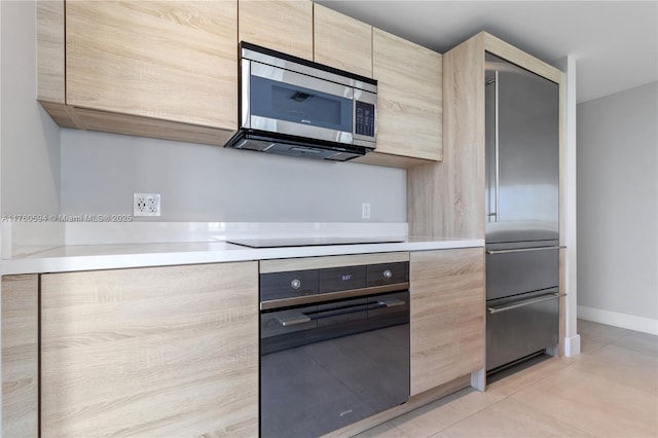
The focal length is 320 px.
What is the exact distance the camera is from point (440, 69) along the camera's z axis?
6.95 feet

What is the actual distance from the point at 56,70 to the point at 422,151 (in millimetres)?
1788

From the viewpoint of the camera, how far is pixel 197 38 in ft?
4.45

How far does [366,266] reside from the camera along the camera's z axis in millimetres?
1432

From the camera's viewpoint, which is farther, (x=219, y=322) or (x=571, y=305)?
(x=571, y=305)

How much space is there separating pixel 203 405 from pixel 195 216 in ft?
2.98

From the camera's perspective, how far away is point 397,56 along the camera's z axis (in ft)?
6.30

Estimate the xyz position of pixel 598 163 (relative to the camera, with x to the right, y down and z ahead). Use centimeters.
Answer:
(270, -55, 324)

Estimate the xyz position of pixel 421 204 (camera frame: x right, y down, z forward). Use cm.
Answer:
(66, -11, 231)

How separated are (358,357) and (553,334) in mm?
1729

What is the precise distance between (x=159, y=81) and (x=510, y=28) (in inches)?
82.3

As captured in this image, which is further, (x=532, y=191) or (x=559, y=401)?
(x=532, y=191)

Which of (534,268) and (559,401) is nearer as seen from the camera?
(559,401)

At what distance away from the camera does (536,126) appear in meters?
2.20

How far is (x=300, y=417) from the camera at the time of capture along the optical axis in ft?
4.21

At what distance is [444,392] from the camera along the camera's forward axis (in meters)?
1.83

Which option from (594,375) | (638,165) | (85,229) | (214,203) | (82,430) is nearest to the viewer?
(82,430)

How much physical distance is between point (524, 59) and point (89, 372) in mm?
2757

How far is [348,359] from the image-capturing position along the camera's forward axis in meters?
1.39

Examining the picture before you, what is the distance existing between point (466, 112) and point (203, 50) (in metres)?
1.51

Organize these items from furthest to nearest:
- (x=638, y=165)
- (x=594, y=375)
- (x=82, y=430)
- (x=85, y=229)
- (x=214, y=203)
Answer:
(x=638, y=165), (x=594, y=375), (x=214, y=203), (x=85, y=229), (x=82, y=430)

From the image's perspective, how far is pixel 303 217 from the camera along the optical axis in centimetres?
199

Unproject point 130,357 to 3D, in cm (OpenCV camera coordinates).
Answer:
(-60, 42, 98)
